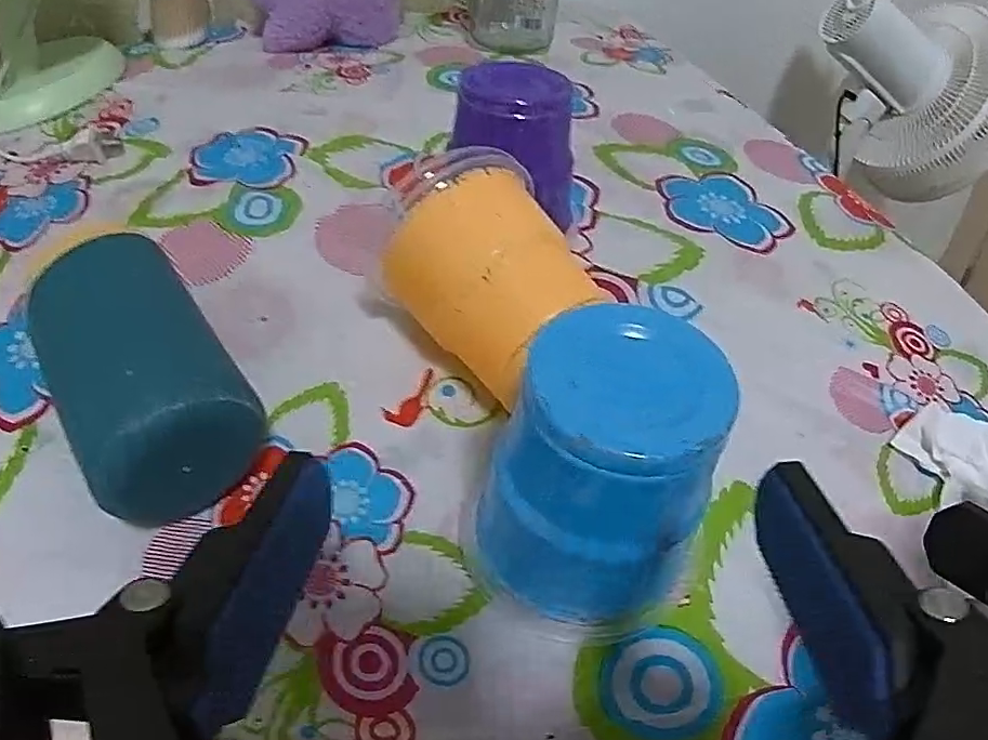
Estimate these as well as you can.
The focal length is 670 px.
(1) Please state how far the blue cup located at (613, 439) has to travel left/right, up/down and forward/back, in directions relative to the camera, to get to the orange cup located at (474, 259). Use inches. Roughly is fine.
Solution: left by 1 in, up by 2 in and forward by 3 in
(2) Is the blue cup located at (613, 439) too wide relative to a 0.9 in gripper opening? Write 1 for yes and 0 for no.
Solution: 1
